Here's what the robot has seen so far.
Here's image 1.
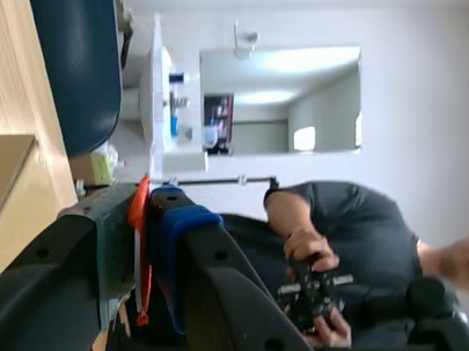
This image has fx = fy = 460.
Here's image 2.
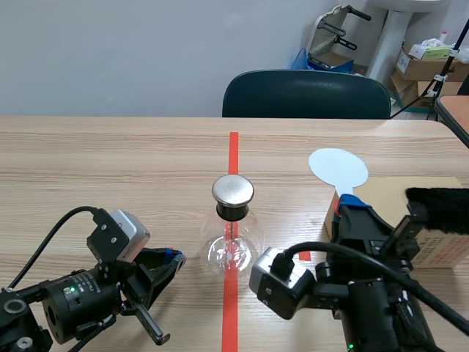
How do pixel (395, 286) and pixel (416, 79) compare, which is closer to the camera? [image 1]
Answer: pixel (395, 286)
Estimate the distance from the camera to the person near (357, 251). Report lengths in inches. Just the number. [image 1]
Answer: 41.6
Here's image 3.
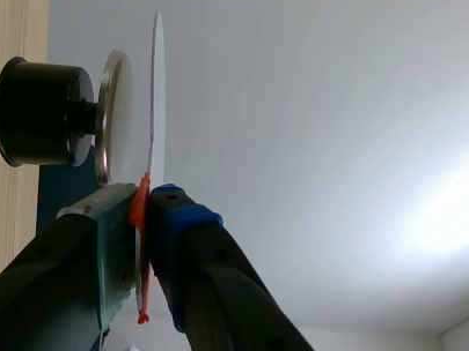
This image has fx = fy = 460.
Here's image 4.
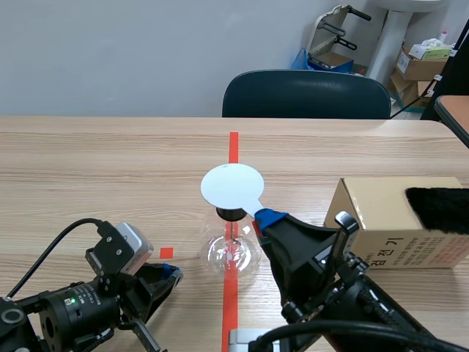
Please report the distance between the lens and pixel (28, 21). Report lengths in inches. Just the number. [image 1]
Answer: 18.3
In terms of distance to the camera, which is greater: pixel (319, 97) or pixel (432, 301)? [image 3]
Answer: pixel (432, 301)
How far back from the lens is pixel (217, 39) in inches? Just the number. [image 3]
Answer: 45.4
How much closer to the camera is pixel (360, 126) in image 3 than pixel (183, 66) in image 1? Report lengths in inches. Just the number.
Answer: 48.9
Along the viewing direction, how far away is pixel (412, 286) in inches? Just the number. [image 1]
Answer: 39.0
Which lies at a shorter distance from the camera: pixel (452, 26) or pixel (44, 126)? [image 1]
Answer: pixel (44, 126)
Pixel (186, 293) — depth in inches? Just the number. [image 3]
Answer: 3.8
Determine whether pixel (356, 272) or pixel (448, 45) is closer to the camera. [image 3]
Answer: pixel (448, 45)
